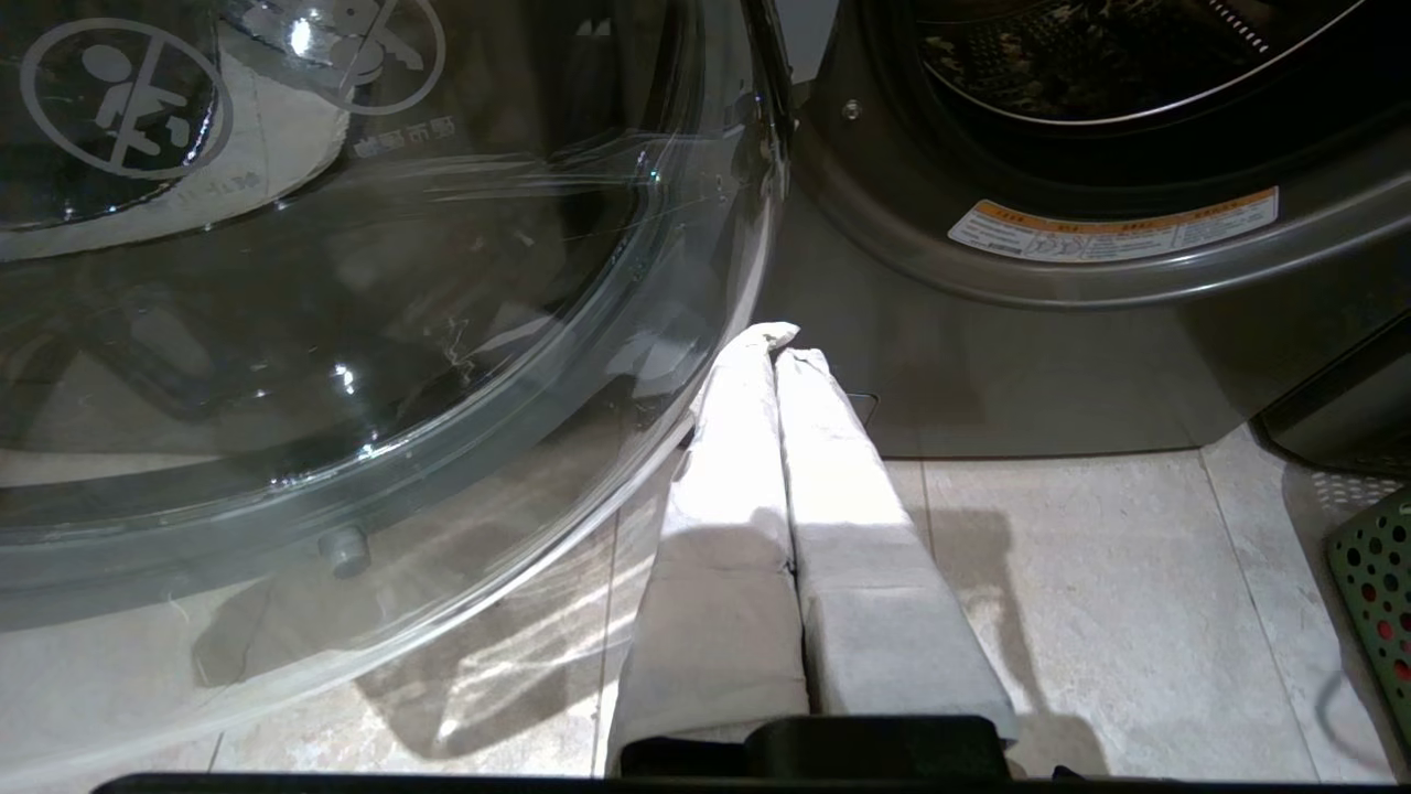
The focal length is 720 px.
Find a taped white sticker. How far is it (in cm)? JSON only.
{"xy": [1021, 235], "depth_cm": 53.6}
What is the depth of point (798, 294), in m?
0.551
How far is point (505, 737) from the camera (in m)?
0.649
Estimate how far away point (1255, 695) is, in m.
0.688
